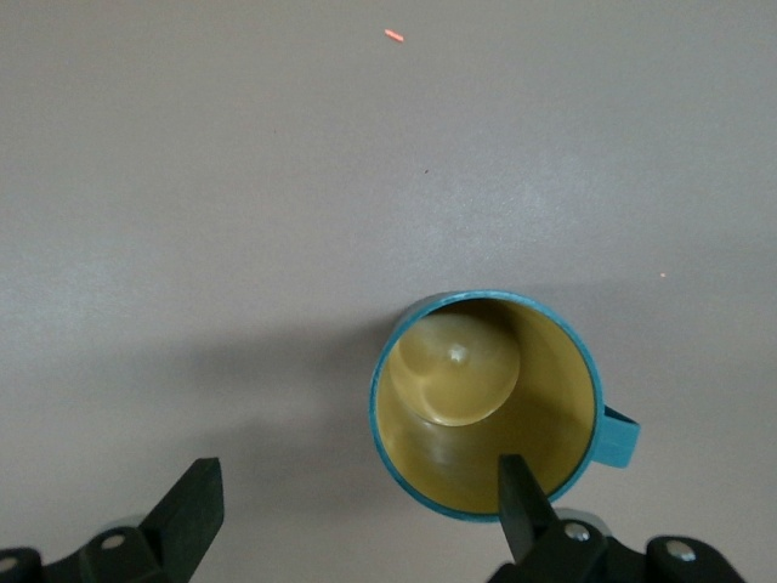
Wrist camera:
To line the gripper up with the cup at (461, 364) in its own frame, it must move 1 centimetre up.
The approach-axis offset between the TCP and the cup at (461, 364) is 9 centimetres.
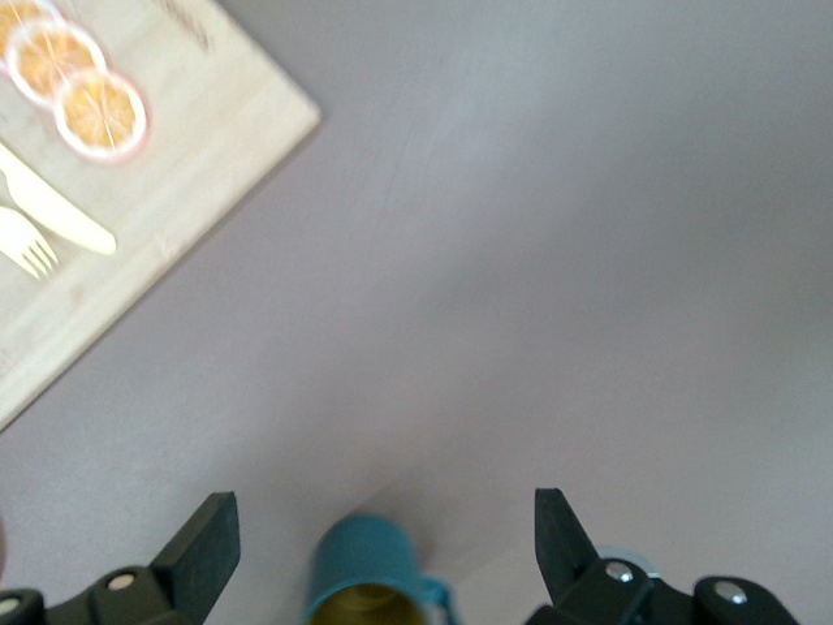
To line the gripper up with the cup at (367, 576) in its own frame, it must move 11 centimetres down.
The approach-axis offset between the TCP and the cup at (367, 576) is 12 centimetres.
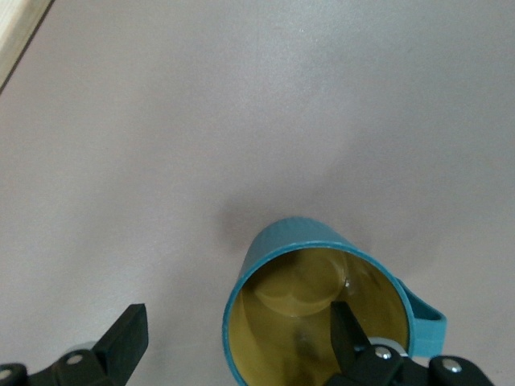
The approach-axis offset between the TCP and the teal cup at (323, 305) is 5 centimetres.
